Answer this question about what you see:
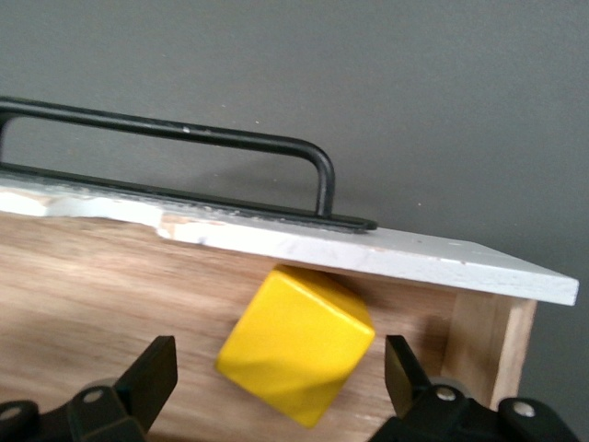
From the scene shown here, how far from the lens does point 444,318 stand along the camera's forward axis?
194 millimetres

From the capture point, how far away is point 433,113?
28.6cm

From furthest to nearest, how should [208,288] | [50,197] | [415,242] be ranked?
[208,288], [415,242], [50,197]

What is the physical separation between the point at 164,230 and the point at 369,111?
0.720ft

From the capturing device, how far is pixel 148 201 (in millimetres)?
133

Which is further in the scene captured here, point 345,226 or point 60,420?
point 345,226

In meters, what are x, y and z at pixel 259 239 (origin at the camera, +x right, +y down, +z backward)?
(-0.012, 0.006, -0.114)

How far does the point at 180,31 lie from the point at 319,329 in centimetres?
26.8

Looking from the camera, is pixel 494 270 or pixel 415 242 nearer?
pixel 494 270

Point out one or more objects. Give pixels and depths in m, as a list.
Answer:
- yellow block (296, 354): 0.150 m

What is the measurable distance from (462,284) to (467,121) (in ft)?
0.719

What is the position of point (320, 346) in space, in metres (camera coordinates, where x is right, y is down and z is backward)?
(0.010, 0.052, -0.148)

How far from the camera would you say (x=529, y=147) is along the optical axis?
0.285 metres

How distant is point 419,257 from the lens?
110 mm

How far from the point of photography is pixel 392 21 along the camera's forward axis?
0.917ft

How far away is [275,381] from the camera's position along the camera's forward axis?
152 mm

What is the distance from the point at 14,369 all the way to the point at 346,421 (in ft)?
0.660

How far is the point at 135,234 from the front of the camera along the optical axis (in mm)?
197
